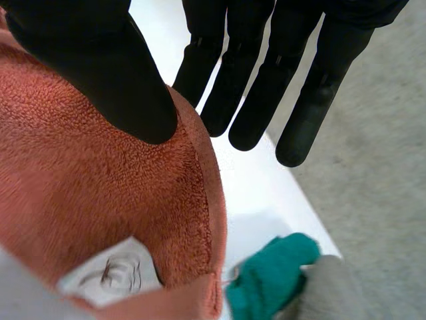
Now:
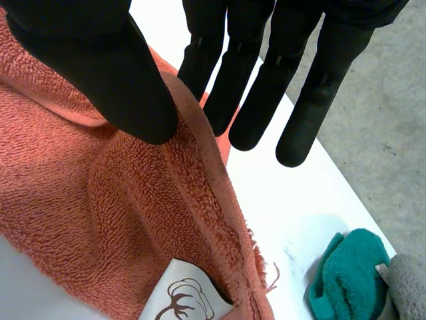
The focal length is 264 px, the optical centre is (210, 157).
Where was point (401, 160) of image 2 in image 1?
[349, 173]
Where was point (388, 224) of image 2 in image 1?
[338, 234]
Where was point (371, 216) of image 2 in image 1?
[322, 226]
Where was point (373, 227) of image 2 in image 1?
[324, 236]
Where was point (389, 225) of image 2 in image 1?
[338, 234]
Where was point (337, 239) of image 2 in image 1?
[275, 241]
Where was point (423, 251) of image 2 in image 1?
[367, 260]
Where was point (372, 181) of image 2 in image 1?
[324, 192]
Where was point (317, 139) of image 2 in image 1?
hidden
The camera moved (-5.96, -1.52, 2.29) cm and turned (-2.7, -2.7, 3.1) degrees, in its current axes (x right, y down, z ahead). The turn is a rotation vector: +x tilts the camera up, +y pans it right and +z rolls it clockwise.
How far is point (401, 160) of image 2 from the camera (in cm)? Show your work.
Match in image 1: (349, 173)
Lens distortion: small
Without the rotation = (349, 173) rotated by (2.7, 2.7, -3.1) degrees = (365, 153)
Shift in x = 365 − 401 = -36 px
Pixels from centre = 365 − 210 = 155 px
Depth = (focal length × move right − pixels from centre × move ahead) ÷ shift = (264 × (-5.96) − 155 × 2.29) ÷ (-36) = (-1573.44 − 354.95) ÷ (-36) = -1928.39 ÷ (-36) = 53.6 cm
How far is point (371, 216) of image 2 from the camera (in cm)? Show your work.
Match in image 1: (322, 226)
Lens distortion: small
Without the rotation = (322, 226) rotated by (2.7, 2.7, -3.1) degrees = (339, 208)
Shift in x = 339 − 371 = -32 px
Pixels from centre = 339 − 210 = 129 px
Depth = (focal length × move right − pixels from centre × move ahead) ÷ shift = (264 × (-5.96) − 129 × 2.29) ÷ (-32) = (-1573.44 − 295.41) ÷ (-32) = -1868.85 ÷ (-32) = 58.4 cm
